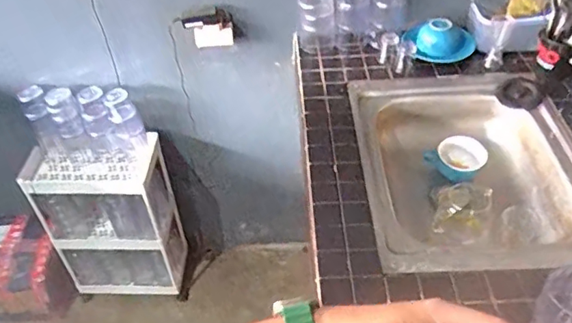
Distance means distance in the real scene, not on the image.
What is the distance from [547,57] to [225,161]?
1.003m

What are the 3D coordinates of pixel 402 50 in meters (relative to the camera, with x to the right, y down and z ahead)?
(0.271, -0.256, 1.238)

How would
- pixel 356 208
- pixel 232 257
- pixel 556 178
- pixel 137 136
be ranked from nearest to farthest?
pixel 356 208, pixel 556 178, pixel 137 136, pixel 232 257

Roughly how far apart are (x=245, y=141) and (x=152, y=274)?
57.5cm

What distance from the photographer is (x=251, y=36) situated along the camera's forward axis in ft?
4.514

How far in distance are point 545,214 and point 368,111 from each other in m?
0.407

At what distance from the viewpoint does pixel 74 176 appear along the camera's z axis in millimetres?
1487

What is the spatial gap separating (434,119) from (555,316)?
1.862 feet

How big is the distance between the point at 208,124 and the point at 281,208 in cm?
44.5

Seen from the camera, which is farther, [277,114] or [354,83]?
[277,114]

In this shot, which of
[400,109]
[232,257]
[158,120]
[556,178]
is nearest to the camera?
[556,178]

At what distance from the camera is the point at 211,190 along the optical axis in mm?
1815

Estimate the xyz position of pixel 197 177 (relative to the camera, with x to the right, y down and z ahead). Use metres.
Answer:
(-0.299, 0.054, 1.760)

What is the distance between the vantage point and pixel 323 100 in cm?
117.1

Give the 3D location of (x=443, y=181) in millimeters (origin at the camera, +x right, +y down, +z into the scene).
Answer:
(336, 43, 1141)

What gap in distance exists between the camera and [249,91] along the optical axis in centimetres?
156.1

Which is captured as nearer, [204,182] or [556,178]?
[556,178]

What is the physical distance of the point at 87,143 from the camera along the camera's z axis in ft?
4.970

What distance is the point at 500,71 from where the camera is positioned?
1.231 metres

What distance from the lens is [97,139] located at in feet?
4.938

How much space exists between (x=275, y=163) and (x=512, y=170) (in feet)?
2.750

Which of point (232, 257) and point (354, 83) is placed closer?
point (354, 83)

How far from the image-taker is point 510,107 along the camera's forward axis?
1.154m
